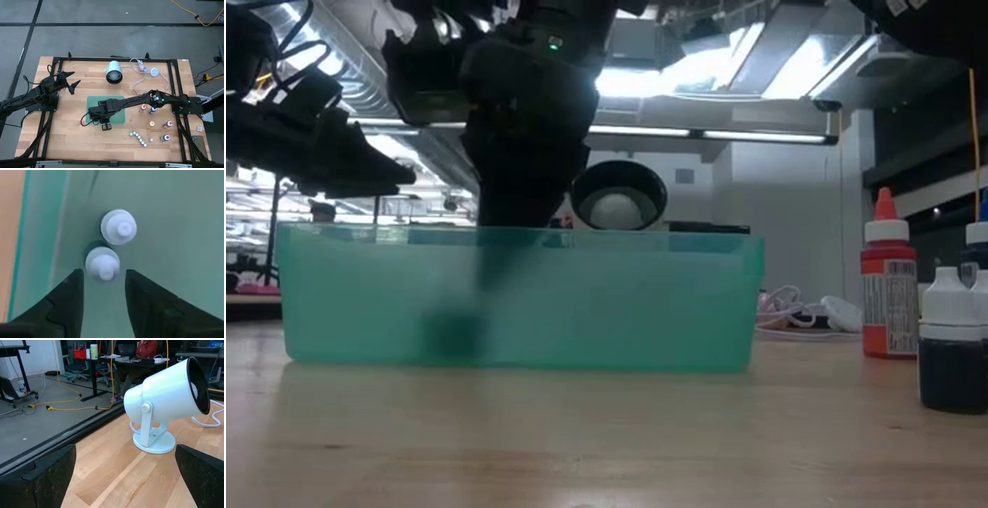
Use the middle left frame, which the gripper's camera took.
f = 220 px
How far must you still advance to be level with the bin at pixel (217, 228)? 4cm.
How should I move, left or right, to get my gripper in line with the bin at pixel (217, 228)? Right.
